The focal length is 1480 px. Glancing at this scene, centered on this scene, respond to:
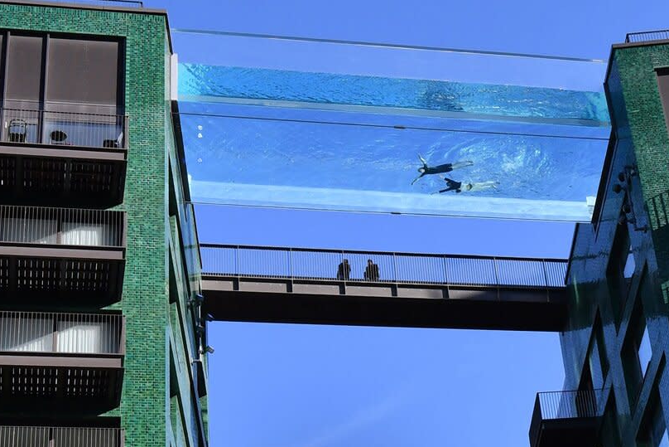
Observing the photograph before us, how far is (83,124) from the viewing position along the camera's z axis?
138 feet

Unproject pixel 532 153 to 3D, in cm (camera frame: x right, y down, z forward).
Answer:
(651, -232, 4851)

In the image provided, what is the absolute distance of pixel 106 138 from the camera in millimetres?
41960

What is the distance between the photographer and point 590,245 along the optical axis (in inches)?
2024

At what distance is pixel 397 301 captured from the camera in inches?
2061

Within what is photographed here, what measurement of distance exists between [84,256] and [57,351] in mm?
2503

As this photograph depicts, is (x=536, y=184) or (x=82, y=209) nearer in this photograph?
(x=82, y=209)

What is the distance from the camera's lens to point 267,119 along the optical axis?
47269 millimetres

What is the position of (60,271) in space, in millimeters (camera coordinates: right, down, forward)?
(-6995, 1247, 38468)

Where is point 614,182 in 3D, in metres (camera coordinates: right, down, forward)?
(9.09, -1.33, 47.69)

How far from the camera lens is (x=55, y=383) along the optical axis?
36891 mm

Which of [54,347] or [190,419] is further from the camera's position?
[190,419]

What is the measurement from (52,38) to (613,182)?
1807cm

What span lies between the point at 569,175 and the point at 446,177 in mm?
4129

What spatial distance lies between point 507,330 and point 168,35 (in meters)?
18.0

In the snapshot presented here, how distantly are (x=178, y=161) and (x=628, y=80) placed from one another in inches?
565

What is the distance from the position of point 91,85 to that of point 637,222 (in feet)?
54.7

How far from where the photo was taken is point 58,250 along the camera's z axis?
3800 centimetres

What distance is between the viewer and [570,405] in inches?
2069

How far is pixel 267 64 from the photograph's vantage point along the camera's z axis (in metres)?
47.0
